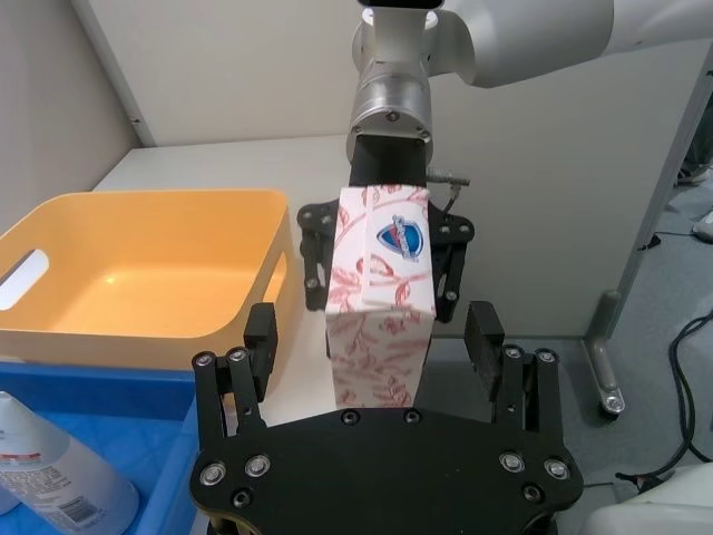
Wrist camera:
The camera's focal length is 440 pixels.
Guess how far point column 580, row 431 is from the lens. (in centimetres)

101.3

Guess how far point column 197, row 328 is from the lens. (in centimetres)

45.3

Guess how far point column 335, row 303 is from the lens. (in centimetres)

14.0

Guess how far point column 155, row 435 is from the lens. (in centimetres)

37.9

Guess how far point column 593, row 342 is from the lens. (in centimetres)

110.8

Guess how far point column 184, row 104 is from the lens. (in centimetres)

76.2

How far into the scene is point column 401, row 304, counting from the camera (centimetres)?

13.7

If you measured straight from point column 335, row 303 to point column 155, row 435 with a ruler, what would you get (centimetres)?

32.1

